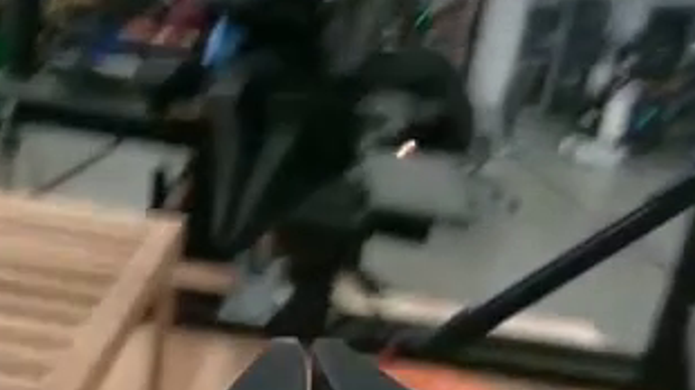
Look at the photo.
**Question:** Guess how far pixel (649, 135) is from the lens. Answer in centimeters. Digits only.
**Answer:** 477.3

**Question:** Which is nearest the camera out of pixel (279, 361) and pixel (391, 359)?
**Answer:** pixel (279, 361)

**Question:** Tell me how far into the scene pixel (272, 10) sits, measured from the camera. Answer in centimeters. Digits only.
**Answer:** 34.5

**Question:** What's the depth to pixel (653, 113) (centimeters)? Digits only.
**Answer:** 474.2

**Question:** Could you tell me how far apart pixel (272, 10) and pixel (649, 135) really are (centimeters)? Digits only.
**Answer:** 480.6

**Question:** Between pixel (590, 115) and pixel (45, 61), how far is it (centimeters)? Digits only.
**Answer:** 417.8

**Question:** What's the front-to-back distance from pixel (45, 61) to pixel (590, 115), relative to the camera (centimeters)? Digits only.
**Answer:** 365.8

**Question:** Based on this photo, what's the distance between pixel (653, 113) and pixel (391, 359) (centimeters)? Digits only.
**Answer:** 444.6

